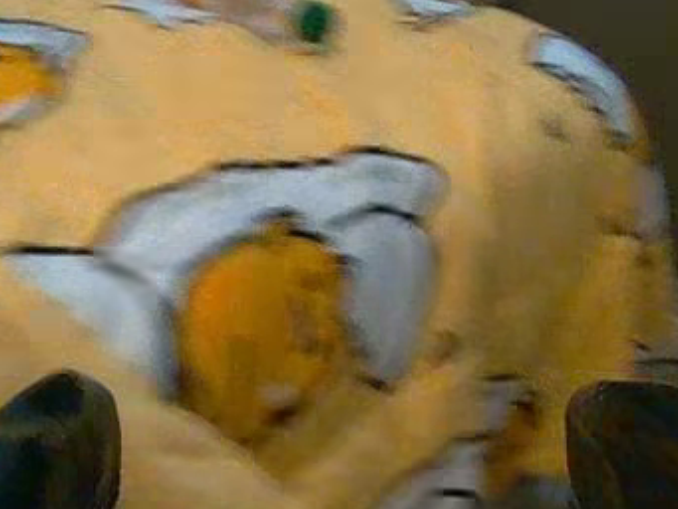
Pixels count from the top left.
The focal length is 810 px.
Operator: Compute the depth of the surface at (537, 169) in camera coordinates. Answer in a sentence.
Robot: In this image, the depth of the surface at (537, 169) is roughly 62.0 centimetres.
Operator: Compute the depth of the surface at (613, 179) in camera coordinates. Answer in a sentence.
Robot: In this image, the depth of the surface at (613, 179) is roughly 70.7 centimetres.
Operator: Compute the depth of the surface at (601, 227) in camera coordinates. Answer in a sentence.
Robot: In this image, the depth of the surface at (601, 227) is roughly 71.1 centimetres.
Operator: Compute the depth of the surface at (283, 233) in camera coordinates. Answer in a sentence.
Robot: In this image, the depth of the surface at (283, 233) is roughly 45.8 centimetres.
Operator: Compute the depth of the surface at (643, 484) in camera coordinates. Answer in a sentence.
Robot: In this image, the depth of the surface at (643, 484) is roughly 8.6 centimetres.
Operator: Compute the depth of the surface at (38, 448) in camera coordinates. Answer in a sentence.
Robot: In this image, the depth of the surface at (38, 448) is roughly 7.5 centimetres.
